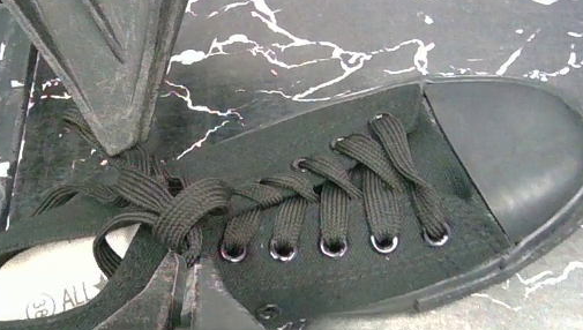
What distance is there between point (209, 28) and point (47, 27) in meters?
0.110

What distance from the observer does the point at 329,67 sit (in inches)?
9.86

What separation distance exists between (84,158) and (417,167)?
0.158 meters

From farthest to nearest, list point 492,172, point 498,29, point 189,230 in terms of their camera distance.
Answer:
1. point 498,29
2. point 492,172
3. point 189,230

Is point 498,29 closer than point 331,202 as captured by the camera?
No

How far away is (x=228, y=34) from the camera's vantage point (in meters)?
0.264

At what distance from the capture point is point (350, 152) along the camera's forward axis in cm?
18.2

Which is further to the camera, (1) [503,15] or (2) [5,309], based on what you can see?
(1) [503,15]

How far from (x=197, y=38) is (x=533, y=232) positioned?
18.0cm

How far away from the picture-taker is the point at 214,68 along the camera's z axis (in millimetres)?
256

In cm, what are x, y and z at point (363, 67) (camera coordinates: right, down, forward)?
(3.3, -4.6, 24.9)

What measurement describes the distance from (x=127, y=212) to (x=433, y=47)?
0.166 metres

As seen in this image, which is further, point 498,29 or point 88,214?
point 498,29

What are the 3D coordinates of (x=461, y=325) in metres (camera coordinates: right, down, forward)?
(0.064, 0.061, 0.197)

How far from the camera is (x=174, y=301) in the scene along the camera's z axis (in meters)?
0.097

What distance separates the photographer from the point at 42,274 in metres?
0.159

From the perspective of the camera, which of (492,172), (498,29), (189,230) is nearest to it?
(189,230)

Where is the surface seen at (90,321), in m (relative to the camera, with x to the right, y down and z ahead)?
(-0.062, 0.049, 0.146)

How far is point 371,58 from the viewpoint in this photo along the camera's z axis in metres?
0.251

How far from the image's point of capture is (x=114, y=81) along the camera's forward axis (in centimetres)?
17.4

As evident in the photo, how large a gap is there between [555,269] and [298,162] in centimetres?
10.8

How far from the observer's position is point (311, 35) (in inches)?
10.20
